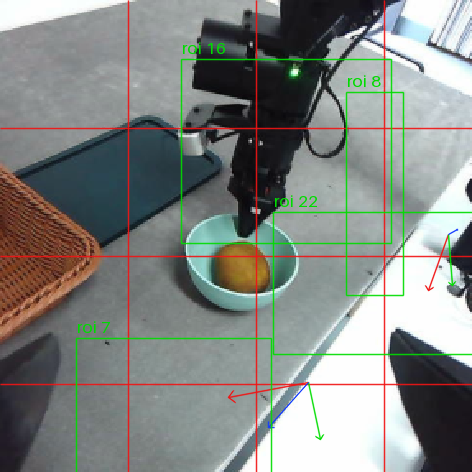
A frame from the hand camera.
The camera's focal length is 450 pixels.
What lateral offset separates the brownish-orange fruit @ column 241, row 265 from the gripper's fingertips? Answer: It comes to 1.4 centimeters right.
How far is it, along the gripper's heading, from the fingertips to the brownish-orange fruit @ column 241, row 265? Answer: 31.9 centimeters from the fingertips.
